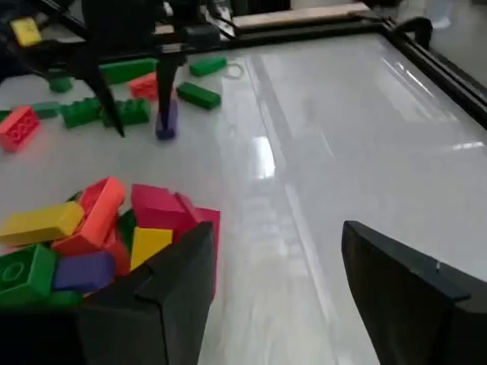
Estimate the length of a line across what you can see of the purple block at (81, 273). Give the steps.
Actual span ≈ 4.2 cm
Edges: (53, 277), (114, 269)
Span in the image = √((114 - 53)² + (277 - 269)²) = 62 px
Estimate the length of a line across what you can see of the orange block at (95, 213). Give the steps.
Actual span ≈ 7.2 cm
Edges: (72, 255), (116, 178)
Span in the image = √((116 - 72)² + (255 - 178)²) = 89 px
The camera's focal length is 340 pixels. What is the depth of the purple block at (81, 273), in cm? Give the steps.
Distance = focal length · actual span / span in the image = 340 · 4.2 / 62 = 23.0 cm
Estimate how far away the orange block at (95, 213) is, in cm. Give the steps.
Distance = focal length · actual span / span in the image = 340 · 7.2 / 89 = 27.5 cm
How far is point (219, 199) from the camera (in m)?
0.351
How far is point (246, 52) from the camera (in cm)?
62.3
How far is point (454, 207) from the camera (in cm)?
31.6
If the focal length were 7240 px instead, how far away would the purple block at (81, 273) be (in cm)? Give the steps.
Distance = focal length · actual span / span in the image = 7240 · 4.2 / 62 = 490.5 cm
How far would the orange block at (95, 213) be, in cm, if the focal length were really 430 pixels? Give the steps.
Distance = focal length · actual span / span in the image = 430 · 7.2 / 89 = 34.8 cm
